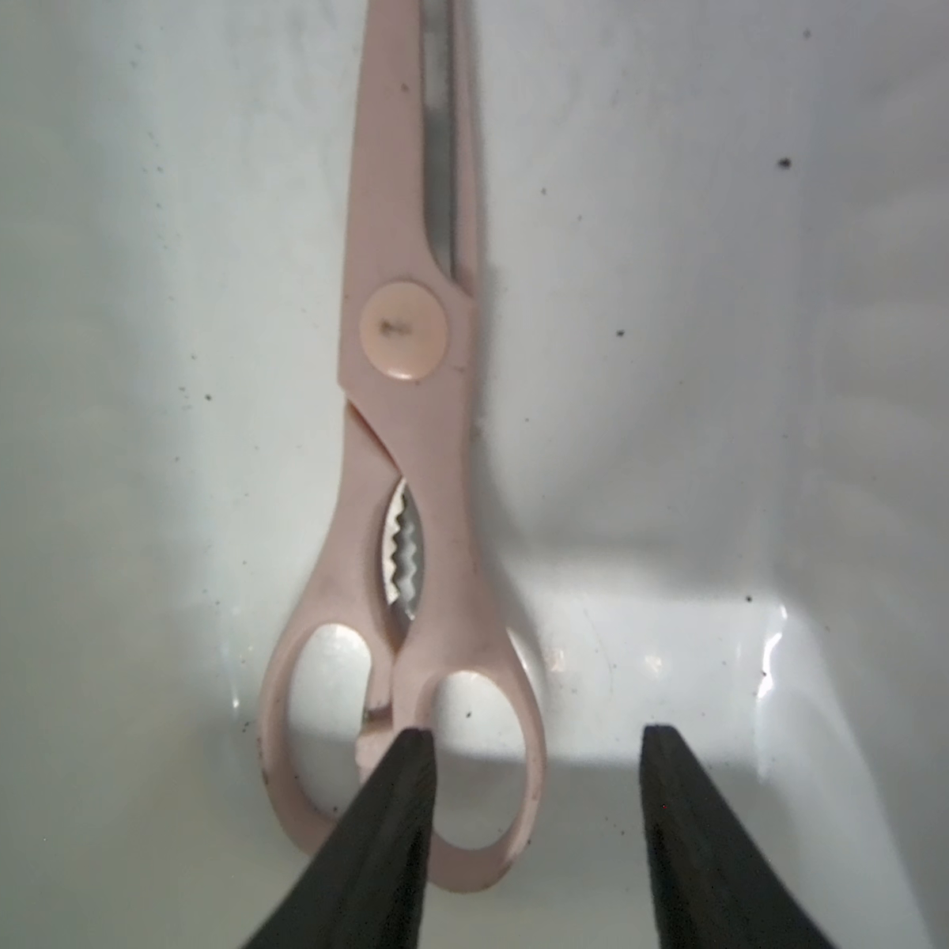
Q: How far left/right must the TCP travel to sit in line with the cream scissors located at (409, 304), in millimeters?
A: Left by 25 mm
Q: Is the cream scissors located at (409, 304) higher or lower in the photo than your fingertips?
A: Higher
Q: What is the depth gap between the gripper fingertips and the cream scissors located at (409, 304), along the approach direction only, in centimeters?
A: Approx. 4.0 cm
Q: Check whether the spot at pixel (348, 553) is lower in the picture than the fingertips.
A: No
